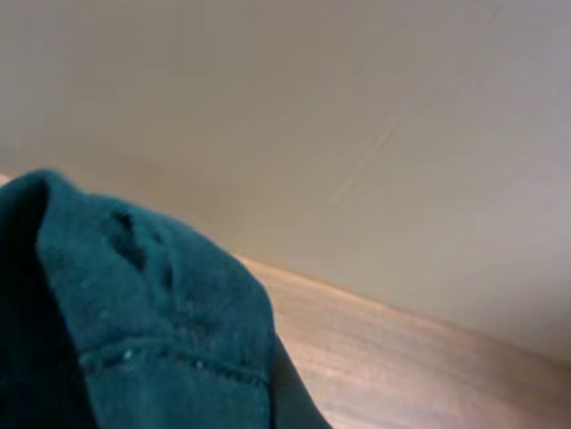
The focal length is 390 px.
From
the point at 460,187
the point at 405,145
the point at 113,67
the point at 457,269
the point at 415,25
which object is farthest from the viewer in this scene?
the point at 457,269

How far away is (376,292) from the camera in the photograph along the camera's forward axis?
72.9 cm

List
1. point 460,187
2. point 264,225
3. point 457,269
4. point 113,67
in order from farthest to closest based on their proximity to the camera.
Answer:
point 457,269 > point 264,225 > point 460,187 > point 113,67

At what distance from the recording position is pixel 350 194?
584 millimetres

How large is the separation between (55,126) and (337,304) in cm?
53.5

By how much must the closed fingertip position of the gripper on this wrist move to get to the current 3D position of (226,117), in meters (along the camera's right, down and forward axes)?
(-0.069, -0.162, 0.413)

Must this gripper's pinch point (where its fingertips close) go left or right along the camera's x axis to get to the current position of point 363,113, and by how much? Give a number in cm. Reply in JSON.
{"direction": "right", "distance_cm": 10.7}

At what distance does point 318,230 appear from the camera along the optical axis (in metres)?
0.634

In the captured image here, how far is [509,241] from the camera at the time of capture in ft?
2.072

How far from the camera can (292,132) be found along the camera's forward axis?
0.519 metres

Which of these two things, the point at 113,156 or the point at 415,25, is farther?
the point at 113,156

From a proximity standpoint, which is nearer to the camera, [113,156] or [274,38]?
[274,38]

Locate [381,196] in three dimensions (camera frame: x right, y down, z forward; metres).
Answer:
(0.139, -0.027, 0.583)

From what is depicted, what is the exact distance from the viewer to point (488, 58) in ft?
1.463

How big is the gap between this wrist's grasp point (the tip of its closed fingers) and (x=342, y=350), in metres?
0.569

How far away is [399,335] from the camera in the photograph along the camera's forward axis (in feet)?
2.304

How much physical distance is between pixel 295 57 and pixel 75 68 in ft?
0.916

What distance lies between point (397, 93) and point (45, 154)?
50.8 centimetres

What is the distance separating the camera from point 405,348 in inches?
26.97

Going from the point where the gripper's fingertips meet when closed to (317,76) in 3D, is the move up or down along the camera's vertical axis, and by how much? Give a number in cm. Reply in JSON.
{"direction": "up", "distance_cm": 19.8}

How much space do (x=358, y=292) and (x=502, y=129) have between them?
1.195ft

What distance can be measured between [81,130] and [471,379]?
757 millimetres

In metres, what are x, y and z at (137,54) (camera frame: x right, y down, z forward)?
(-0.181, -0.195, 0.454)

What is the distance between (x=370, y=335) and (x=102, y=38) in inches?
23.57

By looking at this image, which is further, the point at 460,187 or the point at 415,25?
the point at 460,187

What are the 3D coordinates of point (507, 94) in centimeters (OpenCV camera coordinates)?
(25.6, -13.9, 47.2)

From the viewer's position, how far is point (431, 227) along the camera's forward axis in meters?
0.618
